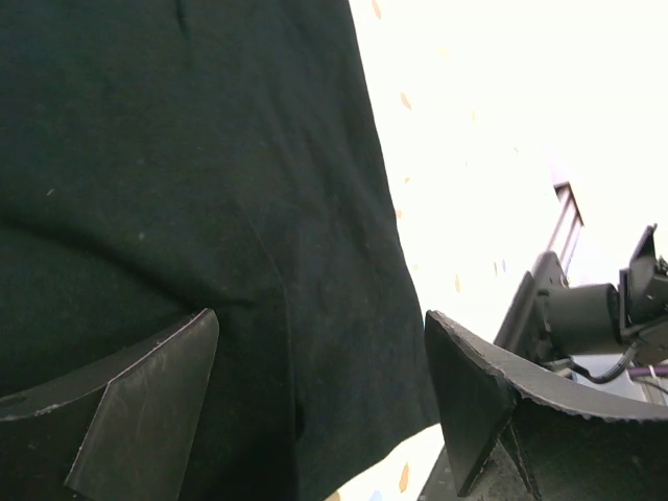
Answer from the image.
camera to pixel (466, 85) distance pls
38.7 cm.
Which one is closer up, pixel (337, 141) or pixel (73, 281)?
Pixel (73, 281).
Is pixel (315, 154) or pixel (501, 402) the nearer one?
Pixel (501, 402).
